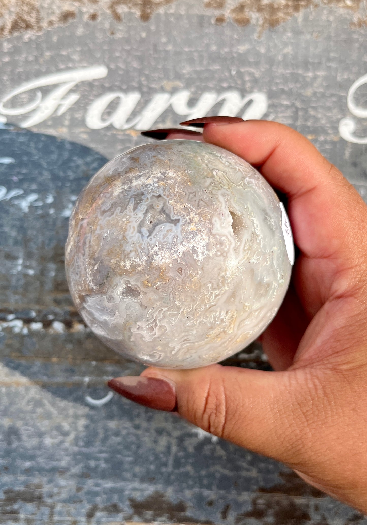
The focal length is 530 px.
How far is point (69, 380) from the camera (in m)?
0.248
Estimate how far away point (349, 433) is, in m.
0.179
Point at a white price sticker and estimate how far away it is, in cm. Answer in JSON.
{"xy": [287, 235], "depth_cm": 18.9}
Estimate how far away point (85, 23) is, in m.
0.252
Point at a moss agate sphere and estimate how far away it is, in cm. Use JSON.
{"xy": [178, 253], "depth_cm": 15.9}
